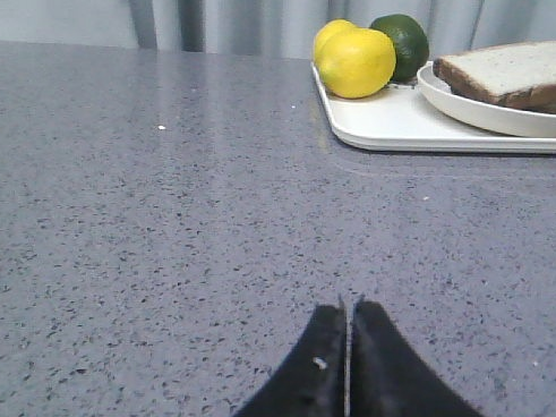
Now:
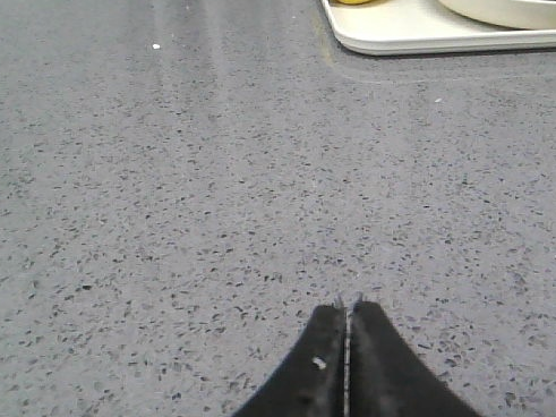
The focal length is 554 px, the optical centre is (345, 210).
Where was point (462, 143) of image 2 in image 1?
[447, 242]
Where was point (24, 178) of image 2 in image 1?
[26, 254]
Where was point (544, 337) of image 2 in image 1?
out of view
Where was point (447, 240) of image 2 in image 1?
[431, 340]
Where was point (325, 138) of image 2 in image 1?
[318, 229]
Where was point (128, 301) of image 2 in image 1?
[119, 388]
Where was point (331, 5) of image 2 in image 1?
[329, 98]
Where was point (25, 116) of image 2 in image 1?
[31, 190]
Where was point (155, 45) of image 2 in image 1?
[161, 127]
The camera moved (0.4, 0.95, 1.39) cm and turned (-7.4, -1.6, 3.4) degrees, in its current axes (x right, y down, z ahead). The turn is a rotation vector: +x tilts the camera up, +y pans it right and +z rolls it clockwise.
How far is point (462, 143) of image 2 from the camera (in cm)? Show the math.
In image 1: (447, 242)
Lens distortion: small
Corrected for the turn = (447, 242) rotated by (7.4, 1.6, -3.4) degrees = (463, 164)
Disparity in y = 164 − 143 = 21 px
Pixels from centre = 164 − 210 = -46 px
Depth = (focal length × move down − pixels from centre × move ahead) ÷ disparity = (554 × 0.95 − (-46) × 1.39) ÷ 21 = (526.3 − (-63.94)) ÷ 21 = 590.24 ÷ 21 = 28.1 cm
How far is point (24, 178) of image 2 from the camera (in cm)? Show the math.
In image 1: (26, 254)
Lens distortion: small
Corrected for the turn = (26, 254) rotated by (7.4, 1.6, -3.4) degrees = (48, 200)
Disparity in x = 48 − 24 = 24 px
Pixels from centre = 48 − 345 = -297 px
Depth = (focal length × move right − pixels from centre × move ahead) ÷ disparity = (554 × 0.4 − (-297) × 1.39) ÷ 24 = (221.6 − (-412.83)) ÷ 24 = 634.43 ÷ 24 = 26.4 cm
